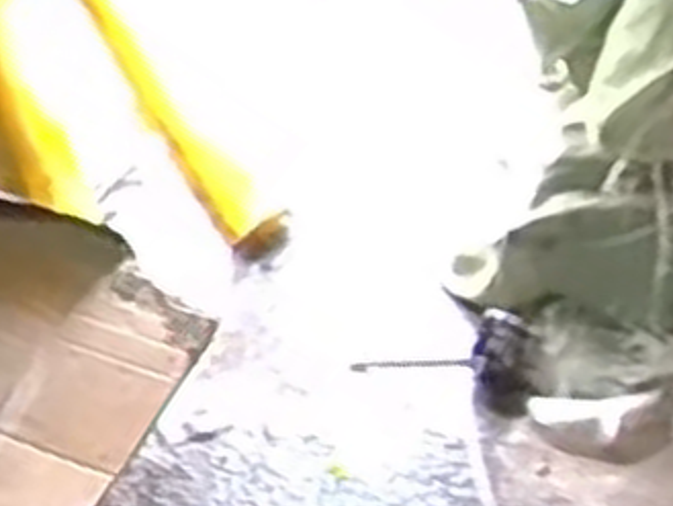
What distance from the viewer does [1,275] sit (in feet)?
5.485

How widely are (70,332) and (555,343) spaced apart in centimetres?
52.4

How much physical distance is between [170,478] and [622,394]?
1.570ft

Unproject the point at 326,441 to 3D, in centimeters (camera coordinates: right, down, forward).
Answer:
(-1.1, 20.0, 157.1)

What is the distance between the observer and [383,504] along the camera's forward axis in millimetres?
1477

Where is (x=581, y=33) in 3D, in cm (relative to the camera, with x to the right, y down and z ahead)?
(26.8, -23.7, 164.5)

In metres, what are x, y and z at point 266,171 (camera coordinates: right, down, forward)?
(-0.095, -0.111, 2.054)

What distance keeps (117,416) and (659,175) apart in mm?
613

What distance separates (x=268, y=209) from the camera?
1.970m

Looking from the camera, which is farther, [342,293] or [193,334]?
[342,293]

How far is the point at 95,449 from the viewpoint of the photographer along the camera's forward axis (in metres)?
1.515

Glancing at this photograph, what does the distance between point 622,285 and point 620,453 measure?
18.1 centimetres

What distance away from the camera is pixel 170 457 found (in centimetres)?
156.6

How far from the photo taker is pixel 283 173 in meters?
2.044

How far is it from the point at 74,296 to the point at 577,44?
2.022 ft

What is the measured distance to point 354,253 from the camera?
6.201ft

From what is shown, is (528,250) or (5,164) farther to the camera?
(5,164)

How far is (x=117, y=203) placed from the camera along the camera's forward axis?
206.9 cm

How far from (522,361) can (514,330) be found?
38mm

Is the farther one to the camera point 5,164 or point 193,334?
point 5,164

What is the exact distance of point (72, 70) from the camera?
6.372ft
